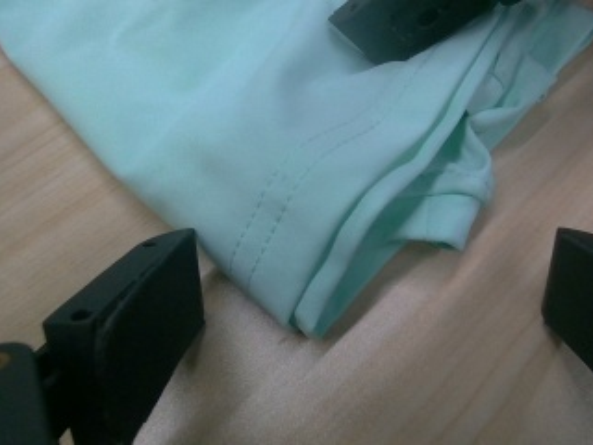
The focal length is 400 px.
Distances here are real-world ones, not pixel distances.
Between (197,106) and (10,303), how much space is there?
0.232 feet

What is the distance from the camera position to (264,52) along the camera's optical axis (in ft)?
0.398

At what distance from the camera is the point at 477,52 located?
0.337 feet

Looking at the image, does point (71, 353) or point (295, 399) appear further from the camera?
point (295, 399)

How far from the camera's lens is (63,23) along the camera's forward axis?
14.2 centimetres

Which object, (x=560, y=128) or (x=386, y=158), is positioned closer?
(x=386, y=158)

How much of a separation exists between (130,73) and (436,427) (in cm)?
13.1

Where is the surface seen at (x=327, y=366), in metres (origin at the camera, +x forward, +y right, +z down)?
(0.096, 0.007, 0.034)

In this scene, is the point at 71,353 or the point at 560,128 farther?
the point at 560,128

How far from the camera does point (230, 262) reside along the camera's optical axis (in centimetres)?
9.5

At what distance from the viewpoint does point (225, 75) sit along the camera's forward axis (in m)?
0.122

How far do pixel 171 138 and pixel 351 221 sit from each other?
55mm

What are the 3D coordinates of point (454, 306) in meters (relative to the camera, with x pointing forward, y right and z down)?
(0.099, 0.040, 0.021)

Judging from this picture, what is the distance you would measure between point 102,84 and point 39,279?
0.061 meters

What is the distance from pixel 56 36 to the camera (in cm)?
14.0

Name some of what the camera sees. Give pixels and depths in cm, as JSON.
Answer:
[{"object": "mint garment", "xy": [245, 130], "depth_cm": 10.1}]

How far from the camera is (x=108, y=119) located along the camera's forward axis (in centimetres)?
12.3

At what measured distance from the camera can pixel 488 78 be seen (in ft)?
0.339
